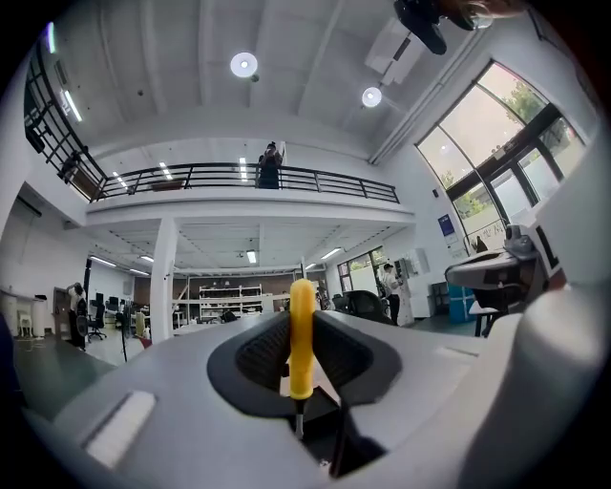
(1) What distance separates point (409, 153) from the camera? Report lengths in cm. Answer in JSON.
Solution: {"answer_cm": 347.2}
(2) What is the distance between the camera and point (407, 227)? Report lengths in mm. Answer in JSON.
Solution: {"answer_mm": 3776}
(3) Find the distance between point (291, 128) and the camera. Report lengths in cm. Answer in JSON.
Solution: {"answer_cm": 361.3}
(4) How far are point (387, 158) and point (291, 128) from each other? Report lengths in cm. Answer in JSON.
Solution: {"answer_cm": 340.1}
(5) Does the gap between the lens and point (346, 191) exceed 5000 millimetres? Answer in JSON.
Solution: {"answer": false}
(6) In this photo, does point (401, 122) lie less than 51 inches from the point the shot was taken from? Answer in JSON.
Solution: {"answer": false}
